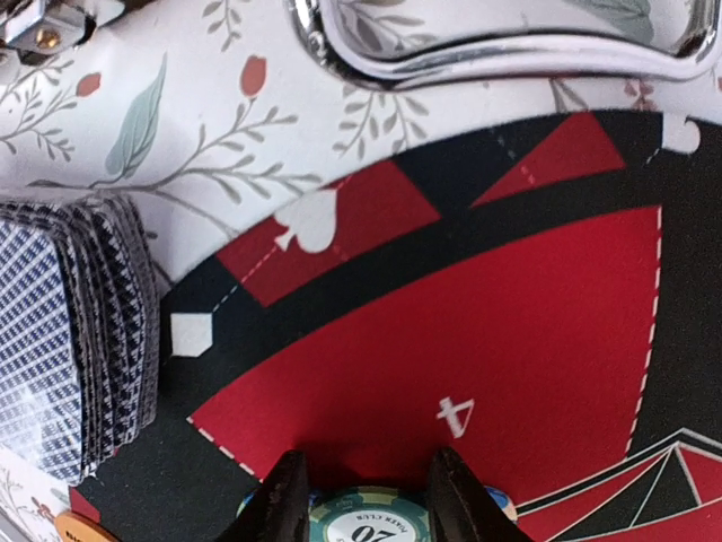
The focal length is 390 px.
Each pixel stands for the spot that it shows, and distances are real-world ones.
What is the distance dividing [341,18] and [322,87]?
0.65 inches

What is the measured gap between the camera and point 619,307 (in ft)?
0.265

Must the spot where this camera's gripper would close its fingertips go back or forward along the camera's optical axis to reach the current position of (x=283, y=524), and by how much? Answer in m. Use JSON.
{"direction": "back", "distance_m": 0.023}

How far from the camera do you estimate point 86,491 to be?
0.107 meters

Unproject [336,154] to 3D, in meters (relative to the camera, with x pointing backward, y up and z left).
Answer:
(-0.078, 0.024, 0.006)

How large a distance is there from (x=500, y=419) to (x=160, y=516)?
0.121 metres

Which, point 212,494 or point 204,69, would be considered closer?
point 204,69

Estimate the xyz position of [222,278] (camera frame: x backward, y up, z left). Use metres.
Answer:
(-0.084, -0.002, 0.032)

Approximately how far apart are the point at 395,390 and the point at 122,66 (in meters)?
0.106

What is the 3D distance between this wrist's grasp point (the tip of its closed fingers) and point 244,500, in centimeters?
4.3

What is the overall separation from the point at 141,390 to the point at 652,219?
0.131 meters

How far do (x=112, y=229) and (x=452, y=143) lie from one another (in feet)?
0.229

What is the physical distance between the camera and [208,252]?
0.084 meters

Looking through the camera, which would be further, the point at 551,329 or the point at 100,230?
the point at 551,329

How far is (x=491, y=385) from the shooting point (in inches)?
3.41

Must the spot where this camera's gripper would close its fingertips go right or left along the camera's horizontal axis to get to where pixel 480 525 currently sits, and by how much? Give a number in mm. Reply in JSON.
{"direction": "right", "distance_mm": 20}

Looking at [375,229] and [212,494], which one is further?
[212,494]

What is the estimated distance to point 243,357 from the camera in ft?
0.289

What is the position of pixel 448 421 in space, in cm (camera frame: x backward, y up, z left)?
(-8.9, -3.8, -2.1)

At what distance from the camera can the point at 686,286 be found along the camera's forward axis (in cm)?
7.9

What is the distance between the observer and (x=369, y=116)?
76 millimetres

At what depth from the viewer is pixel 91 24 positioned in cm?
6.1

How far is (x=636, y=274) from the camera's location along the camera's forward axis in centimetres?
7.9

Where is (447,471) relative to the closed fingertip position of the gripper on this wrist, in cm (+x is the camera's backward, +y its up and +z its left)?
(1.4, 0.5, -1.8)

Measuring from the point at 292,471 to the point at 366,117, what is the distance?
3.20 inches
